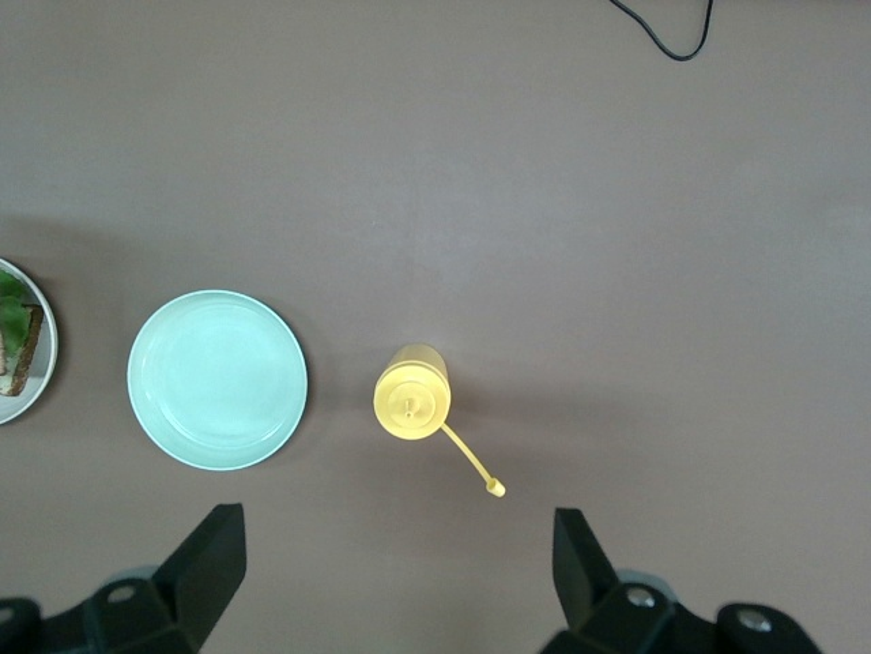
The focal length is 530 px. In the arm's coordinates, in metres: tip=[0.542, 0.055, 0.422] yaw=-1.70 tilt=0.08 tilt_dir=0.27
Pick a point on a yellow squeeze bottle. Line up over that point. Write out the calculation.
Yellow squeeze bottle: at (413, 391)
Spot straight below the gripper: (432, 389)
Error right in the image ~ -0.015 m
Error up in the image ~ -0.001 m
Image right, in the arm's axes = (cos(yaw), sin(yaw)) = (cos(-1.70), sin(-1.70)) = (-0.129, -0.992)
Image up, in the arm's axes = (-sin(yaw), cos(yaw)) = (0.992, -0.129)
Move = error right * image right + error up * image up = -0.015 * (-0.129, -0.992) + (-0.001) * (0.992, -0.129) = (0.001, 0.015) m
New position = tip + move = (0.542, 0.055) + (0.001, 0.015) = (0.543, 0.070) m
Distance to move = sqrt(0.001**2 + 0.015**2) = 0.015 m
Lined up to begin with (within 0.02 m)? 0.015 < 0.02, so yes
